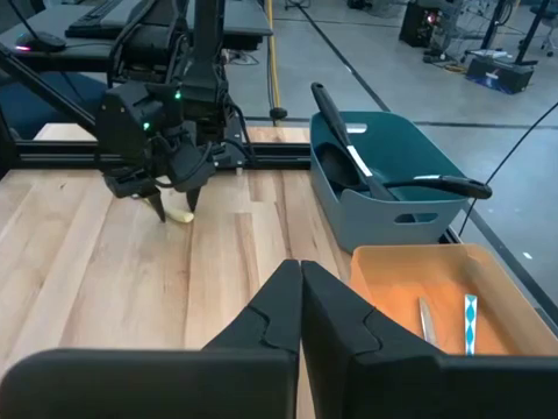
Pixel (138, 122) vs pixel (536, 52), which is nearer the lens?
a. pixel (536, 52)
b. pixel (138, 122)
Answer:
b. pixel (138, 122)
Pixel (467, 229) vs pixel (281, 38), which is nearer the lens?
a. pixel (467, 229)
b. pixel (281, 38)
Answer:
a. pixel (467, 229)
Pixel (555, 113) vs pixel (341, 319), which is nearer the lens?
a. pixel (555, 113)
b. pixel (341, 319)
Answer:
b. pixel (341, 319)
So how far away from us is pixel (99, 263) in this picture?
a. 0.51 meters
b. 0.22 meters
c. 0.33 meters
Answer:
a. 0.51 meters
Could you work out the distance between pixel (138, 122) and pixel (341, 319)?
a. 0.16 meters
b. 0.26 meters
c. 0.40 meters
Answer:
c. 0.40 meters
